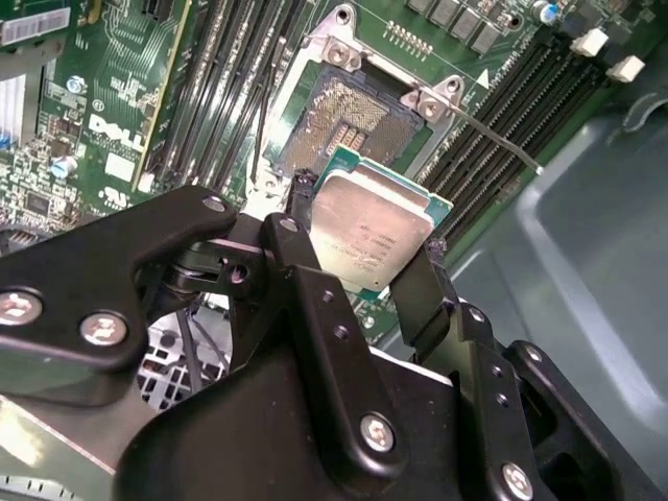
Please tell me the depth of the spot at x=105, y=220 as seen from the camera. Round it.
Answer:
3in.
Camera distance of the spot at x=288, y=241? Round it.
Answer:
4in.
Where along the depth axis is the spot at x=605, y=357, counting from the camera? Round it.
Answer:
5in.
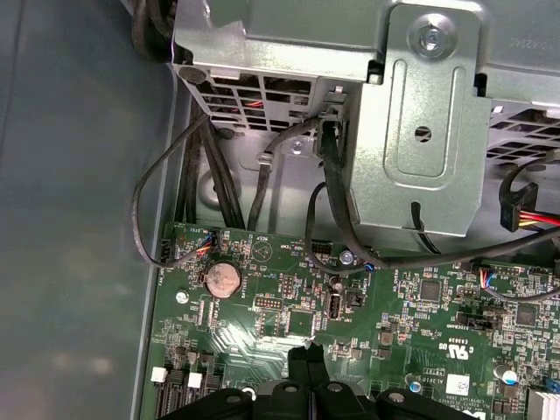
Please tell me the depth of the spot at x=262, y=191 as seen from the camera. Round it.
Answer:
9in.
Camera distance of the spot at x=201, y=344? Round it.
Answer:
8in.
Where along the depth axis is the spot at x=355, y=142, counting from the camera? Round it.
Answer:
5in.
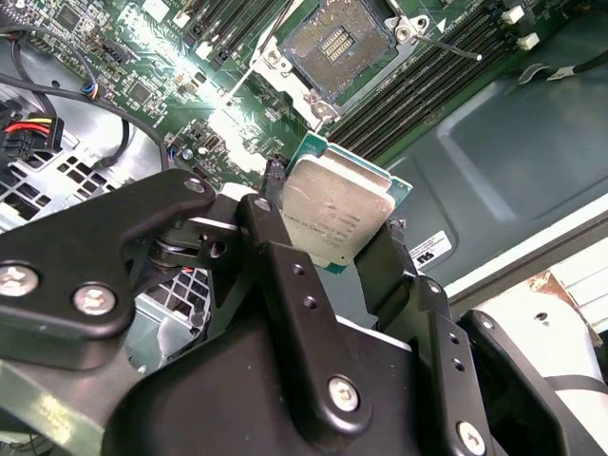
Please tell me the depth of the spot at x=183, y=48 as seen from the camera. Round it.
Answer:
10in.
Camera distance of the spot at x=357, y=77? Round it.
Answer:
10in.
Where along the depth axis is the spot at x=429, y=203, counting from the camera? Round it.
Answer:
9in.
